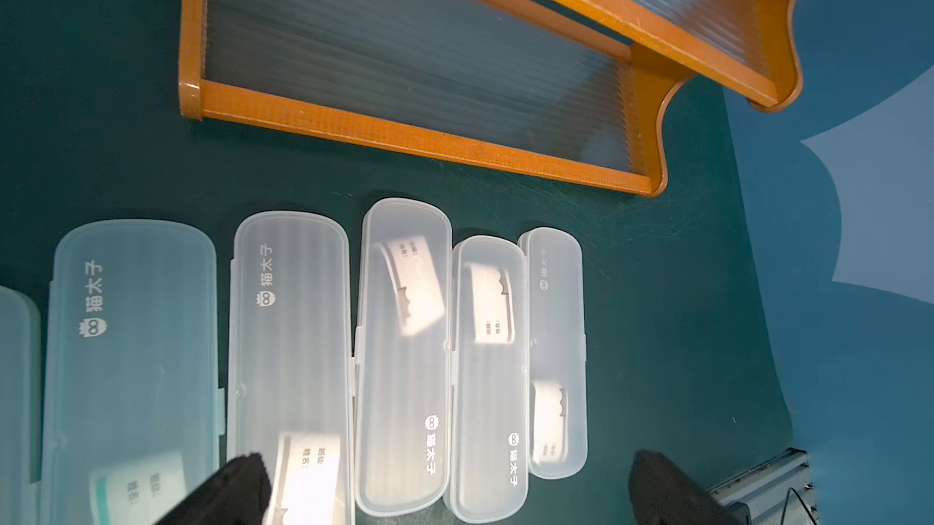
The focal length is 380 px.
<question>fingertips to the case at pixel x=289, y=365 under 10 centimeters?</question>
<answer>Nope</answer>
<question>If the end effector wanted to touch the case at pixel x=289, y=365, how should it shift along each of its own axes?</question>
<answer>Left by 10.3 centimeters; down by 9.1 centimeters; forward by 11.9 centimeters</answer>
